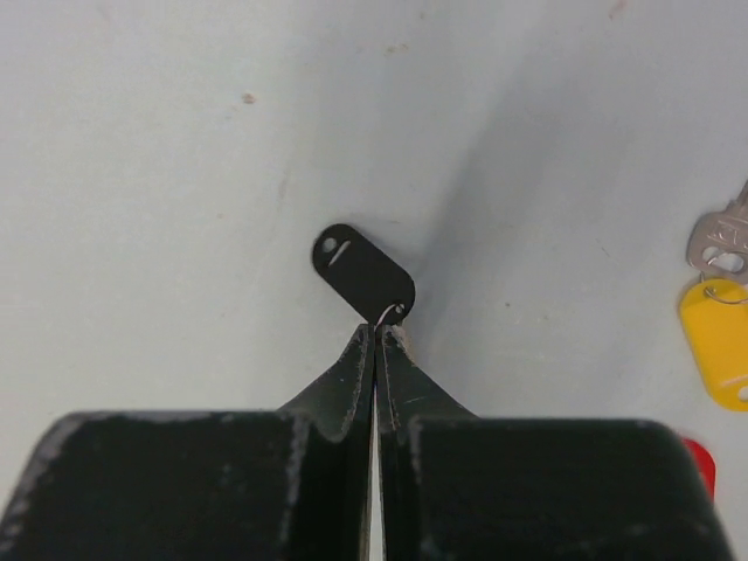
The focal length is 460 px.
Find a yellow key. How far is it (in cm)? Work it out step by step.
Position in the image: (715, 326)
Opposite edges: (713, 279), (713, 397)
Apparent size = 397 - 279 = 118 px
Actual size ~ 4.2 cm
Distance = focal length * actual size / apparent size = 460 * 4.2 / 118 = 16.4 cm
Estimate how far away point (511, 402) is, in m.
0.17
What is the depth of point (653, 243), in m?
0.16
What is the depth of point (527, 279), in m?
0.17
